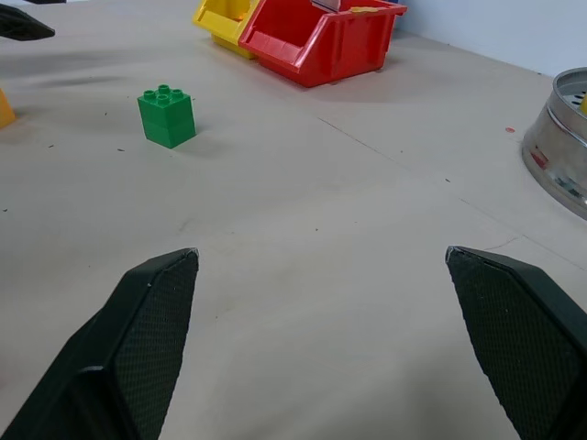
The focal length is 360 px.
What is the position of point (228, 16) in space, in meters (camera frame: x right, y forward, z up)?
(-0.089, 0.530, 0.302)

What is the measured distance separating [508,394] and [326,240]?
0.157 m

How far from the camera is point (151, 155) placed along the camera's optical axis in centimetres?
29.5

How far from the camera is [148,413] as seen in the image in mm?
66

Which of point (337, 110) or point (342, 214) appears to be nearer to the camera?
point (342, 214)

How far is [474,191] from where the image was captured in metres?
0.285

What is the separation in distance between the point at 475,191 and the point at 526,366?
0.245 meters

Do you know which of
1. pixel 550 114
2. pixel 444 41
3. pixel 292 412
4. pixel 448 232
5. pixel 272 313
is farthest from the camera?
pixel 444 41

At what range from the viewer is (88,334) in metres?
0.061

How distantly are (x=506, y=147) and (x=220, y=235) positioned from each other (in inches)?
11.44

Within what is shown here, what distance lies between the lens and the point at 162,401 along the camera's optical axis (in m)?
0.073

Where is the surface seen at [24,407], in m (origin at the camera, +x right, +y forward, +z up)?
(-0.040, 0.054, -0.028)

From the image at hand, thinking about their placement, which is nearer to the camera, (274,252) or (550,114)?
(274,252)

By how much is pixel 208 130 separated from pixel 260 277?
0.183 metres

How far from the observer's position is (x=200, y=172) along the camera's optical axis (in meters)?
0.281

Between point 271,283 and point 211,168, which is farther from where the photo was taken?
point 211,168

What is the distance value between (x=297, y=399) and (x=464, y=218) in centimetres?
18.1

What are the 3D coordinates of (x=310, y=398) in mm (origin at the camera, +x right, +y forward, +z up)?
(8, 143, -71)

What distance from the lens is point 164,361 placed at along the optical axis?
0.074m

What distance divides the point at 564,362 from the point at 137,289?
77 millimetres

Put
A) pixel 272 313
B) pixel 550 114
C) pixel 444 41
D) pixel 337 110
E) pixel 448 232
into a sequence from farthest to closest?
pixel 444 41
pixel 337 110
pixel 550 114
pixel 448 232
pixel 272 313

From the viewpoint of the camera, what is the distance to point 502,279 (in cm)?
7.7

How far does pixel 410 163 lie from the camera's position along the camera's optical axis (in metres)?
0.311
